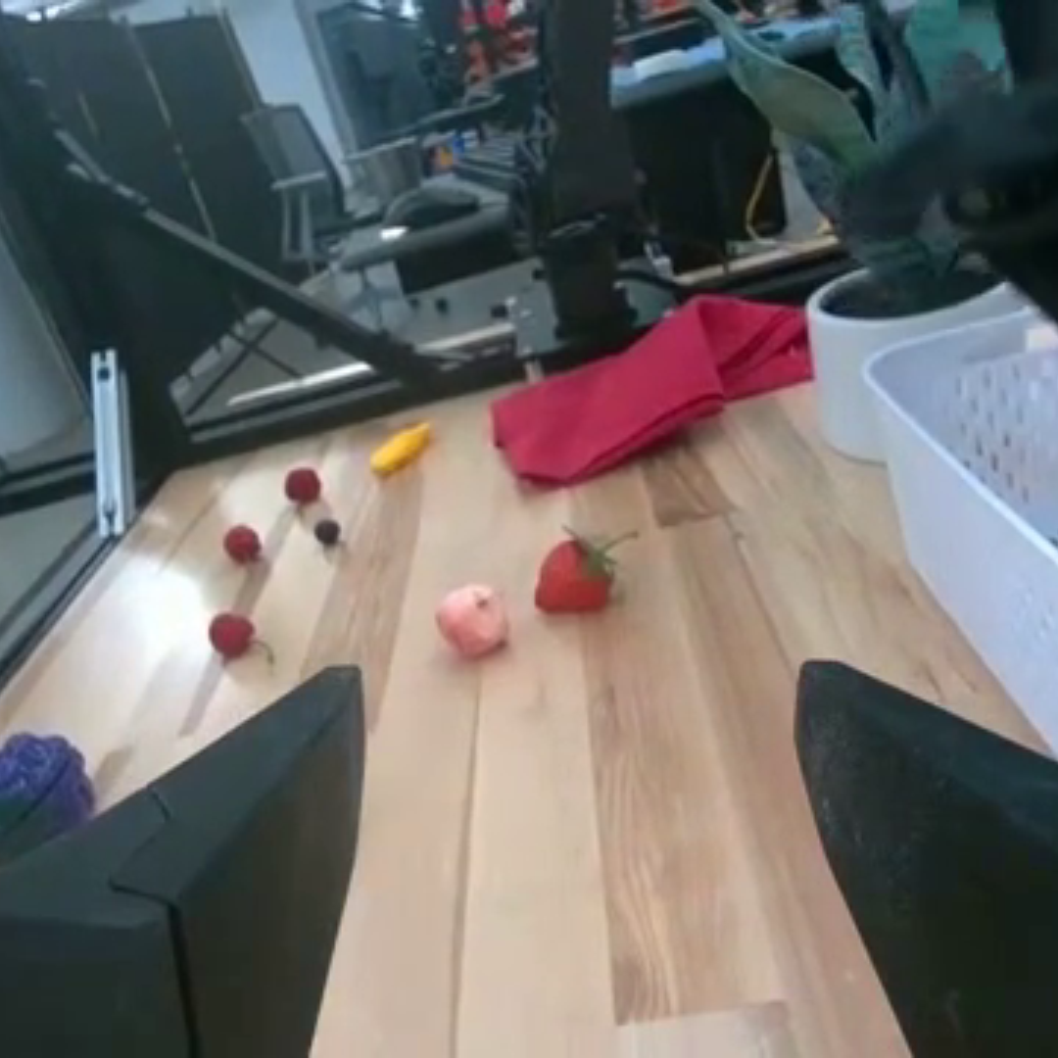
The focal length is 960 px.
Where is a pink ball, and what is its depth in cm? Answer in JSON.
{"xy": [471, 615], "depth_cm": 41.2}
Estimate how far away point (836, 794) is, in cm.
9.6
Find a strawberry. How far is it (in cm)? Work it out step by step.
Position in the image: (577, 571)
Edges: (566, 611), (590, 538)
Apparent span = √((590 − 566)² + (611 − 538)²) = 77 px
Physical span ≈ 3.4 cm
Distance from the camera = focal length × physical span / apparent span = 960 × 3.4 / 77 = 42.4 cm
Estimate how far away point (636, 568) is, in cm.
44.7
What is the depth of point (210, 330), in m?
0.77
